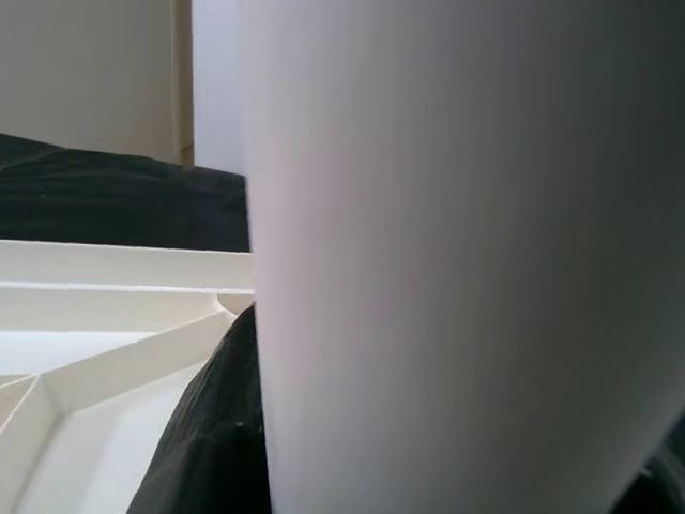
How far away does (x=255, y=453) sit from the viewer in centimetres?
6.3

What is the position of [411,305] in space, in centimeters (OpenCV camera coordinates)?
(0.8, 0.7, 5.2)

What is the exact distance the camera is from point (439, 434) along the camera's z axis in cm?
5.8

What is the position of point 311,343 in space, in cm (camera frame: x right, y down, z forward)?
(-0.4, 1.3, 6.0)

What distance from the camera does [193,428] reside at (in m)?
0.061

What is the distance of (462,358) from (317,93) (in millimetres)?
36

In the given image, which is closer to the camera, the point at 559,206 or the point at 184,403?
the point at 559,206

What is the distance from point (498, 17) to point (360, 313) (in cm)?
3.6

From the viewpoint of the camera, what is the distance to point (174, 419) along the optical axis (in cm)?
6.6

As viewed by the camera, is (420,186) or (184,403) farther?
(184,403)

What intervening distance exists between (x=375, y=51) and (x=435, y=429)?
0.047 meters

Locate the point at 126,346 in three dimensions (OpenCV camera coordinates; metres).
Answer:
(-0.116, 0.052, 0.234)

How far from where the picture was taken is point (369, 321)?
0.179 feet

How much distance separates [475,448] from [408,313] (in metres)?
0.023

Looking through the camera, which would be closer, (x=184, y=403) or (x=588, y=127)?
(x=588, y=127)

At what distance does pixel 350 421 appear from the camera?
60mm

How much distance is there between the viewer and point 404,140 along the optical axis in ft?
0.156

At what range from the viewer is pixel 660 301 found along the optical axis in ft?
0.162

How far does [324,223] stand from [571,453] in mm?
47

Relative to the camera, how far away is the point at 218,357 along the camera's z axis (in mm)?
72

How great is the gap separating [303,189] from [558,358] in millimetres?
38
